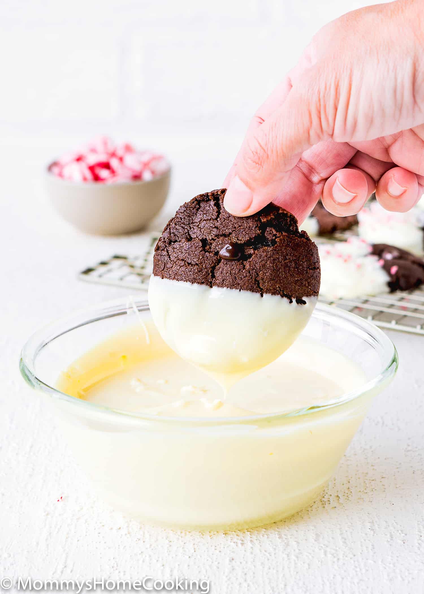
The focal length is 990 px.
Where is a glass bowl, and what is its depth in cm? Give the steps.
Location: (207, 448)
Edge pixels: (62, 427), (352, 433)
Span in pixels = sqrt((352 - 62)^2 + (433 - 427)^2) = 290 px
Physical span: about 11.0 cm
Distance = focal length * physical span / span in pixels = 990 * 11.0 / 290 = 37.6 cm
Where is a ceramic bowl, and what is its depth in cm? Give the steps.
Location: (108, 202)
Edge pixels: (51, 201), (162, 204)
Span in pixels = sqrt((162 - 51)^2 + (204 - 201)^2) = 111 px
Physical span: about 8.3 cm
Distance = focal length * physical span / span in pixels = 990 * 8.3 / 111 = 74.0 cm
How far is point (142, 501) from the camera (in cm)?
38.1
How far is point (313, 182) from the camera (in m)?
0.48
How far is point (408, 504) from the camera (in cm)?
40.6
